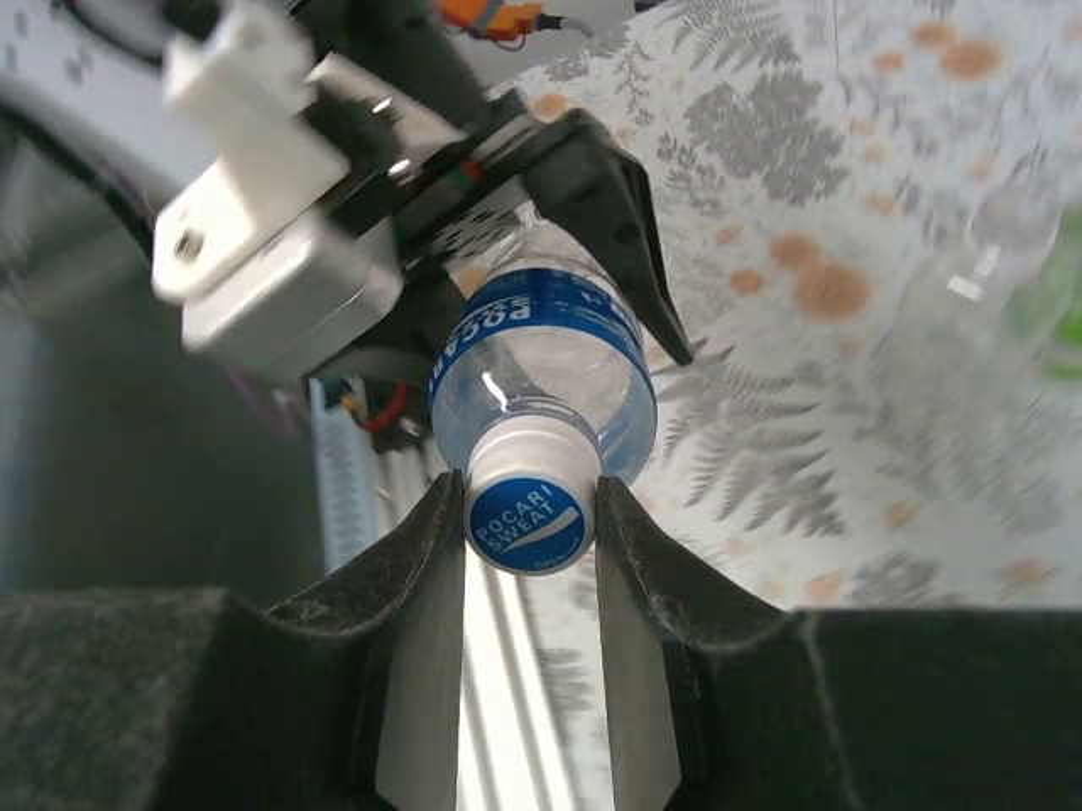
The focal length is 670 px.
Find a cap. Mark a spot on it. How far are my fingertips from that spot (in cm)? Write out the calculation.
Where the fingertips would meet: pixel (536, 488), depth ≈ 14.9 cm
Cap: pixel (535, 465), depth ≈ 13.6 cm
Ahead = object depth - fingertip depth = 13.6 - 14.9 = -1.3 cm
Right of the fingertips ≈ 0.0 cm
Down from the fingertips ≈ -0.6 cm
Total distance = √(ahead² + right² + down²) = √((-1.3)² + 0.0² + (-0.6)²) = 1.4 cm
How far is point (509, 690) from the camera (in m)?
0.061
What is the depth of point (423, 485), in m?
0.475
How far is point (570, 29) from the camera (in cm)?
69.2
